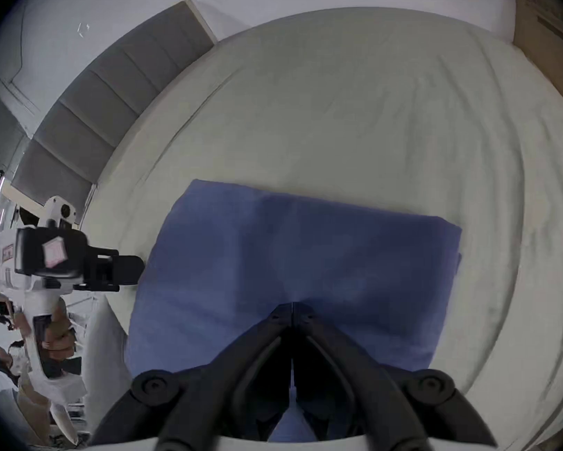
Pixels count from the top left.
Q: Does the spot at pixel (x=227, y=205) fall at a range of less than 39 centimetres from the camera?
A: yes
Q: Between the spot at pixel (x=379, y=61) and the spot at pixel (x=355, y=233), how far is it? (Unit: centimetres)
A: roughly 27.7 centimetres
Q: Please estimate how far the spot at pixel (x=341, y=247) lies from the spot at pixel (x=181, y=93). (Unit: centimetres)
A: roughly 58.4 centimetres
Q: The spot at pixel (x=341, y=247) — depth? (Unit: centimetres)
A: roughly 11.7 centimetres
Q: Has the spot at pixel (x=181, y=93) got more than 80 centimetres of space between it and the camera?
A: no
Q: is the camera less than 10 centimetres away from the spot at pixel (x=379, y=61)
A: no
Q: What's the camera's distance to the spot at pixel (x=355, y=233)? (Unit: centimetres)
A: roughly 11.6 centimetres
